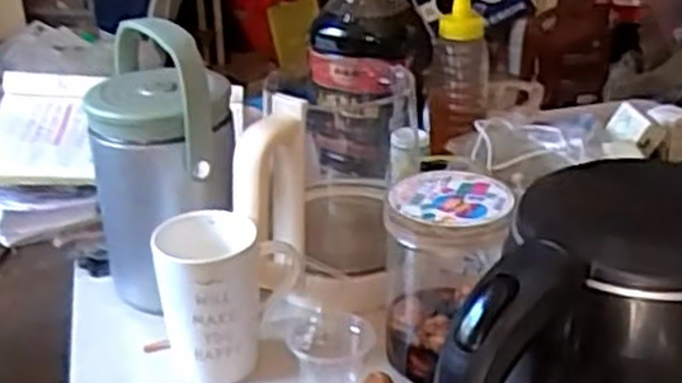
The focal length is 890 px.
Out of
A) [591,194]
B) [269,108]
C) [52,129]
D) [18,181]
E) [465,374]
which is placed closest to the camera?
[465,374]

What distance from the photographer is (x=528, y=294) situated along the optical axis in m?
0.416

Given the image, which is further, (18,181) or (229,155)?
(18,181)

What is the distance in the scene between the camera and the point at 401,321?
2.386 feet

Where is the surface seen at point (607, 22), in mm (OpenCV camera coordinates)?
(703, -448, 2398)

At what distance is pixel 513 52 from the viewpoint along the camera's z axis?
2343 mm

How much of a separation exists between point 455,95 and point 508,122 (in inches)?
2.84

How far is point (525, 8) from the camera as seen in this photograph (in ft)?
7.558

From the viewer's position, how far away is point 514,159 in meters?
0.970

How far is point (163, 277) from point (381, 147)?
1.237ft

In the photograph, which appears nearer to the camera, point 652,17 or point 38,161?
point 38,161

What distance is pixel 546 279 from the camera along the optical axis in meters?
0.417

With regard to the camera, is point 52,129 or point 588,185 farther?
point 52,129

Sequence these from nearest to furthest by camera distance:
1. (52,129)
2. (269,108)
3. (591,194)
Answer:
(591,194) → (269,108) → (52,129)

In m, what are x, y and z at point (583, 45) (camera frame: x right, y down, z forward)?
(0.601, -0.364, 2.250)

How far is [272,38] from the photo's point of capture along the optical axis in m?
2.095

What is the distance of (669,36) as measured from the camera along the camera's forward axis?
2.307 m

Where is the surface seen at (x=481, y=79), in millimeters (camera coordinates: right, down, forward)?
(161, -129, 1033)

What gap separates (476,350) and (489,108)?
2.205 feet

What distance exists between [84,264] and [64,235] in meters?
0.083

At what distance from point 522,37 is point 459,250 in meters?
1.768

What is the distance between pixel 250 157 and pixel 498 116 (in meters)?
0.382

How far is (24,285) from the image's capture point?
168.0 centimetres
